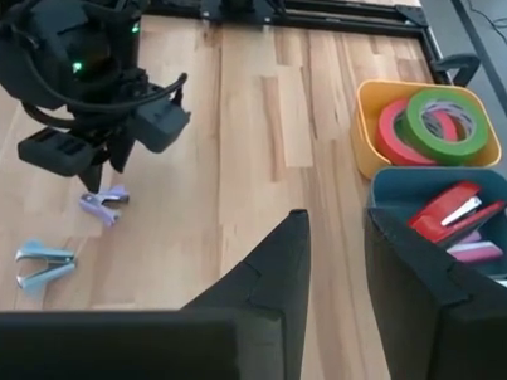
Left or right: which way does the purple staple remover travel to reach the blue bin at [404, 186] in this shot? Right.
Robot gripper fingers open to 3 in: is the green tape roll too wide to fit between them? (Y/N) Y.
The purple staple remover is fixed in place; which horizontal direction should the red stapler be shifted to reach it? Left.
